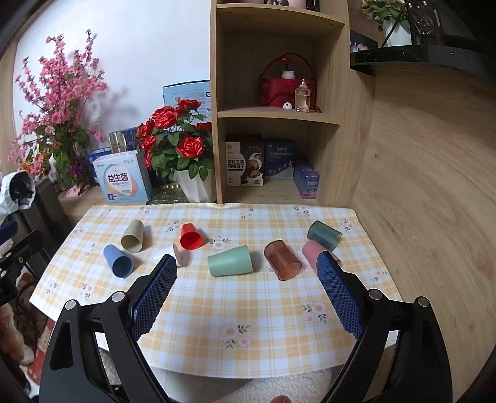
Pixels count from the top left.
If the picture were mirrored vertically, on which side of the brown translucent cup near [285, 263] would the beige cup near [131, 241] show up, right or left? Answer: left
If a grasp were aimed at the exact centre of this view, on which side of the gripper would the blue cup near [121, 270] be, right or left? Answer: left
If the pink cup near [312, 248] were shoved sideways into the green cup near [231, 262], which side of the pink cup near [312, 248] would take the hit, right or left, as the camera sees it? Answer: left
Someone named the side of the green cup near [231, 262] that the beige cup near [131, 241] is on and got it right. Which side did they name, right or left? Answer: left
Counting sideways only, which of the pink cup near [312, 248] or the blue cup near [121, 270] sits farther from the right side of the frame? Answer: the blue cup
